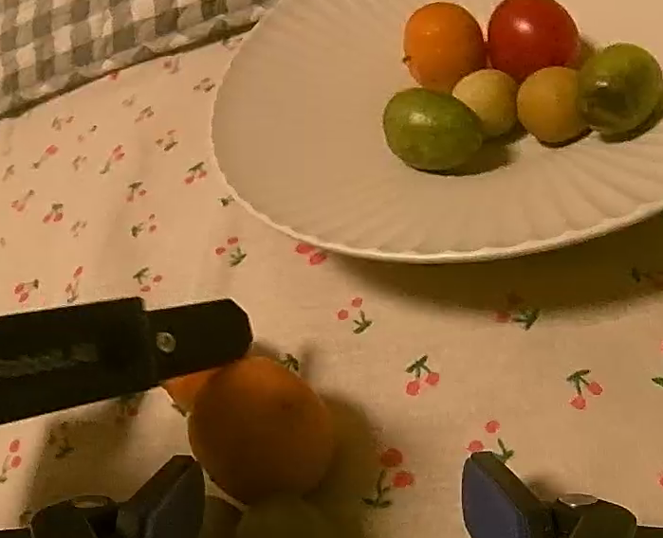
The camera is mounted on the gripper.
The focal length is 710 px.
When the spot at [533, 475] and the spot at [599, 54] are compared by camera distance, the farther is the spot at [599, 54].
Between the spot at [550, 228] and the spot at [463, 201], the more distant from the lens is the spot at [463, 201].
The straight-line distance between the spot at [536, 75] and the spot at [599, 54] is 28 mm.
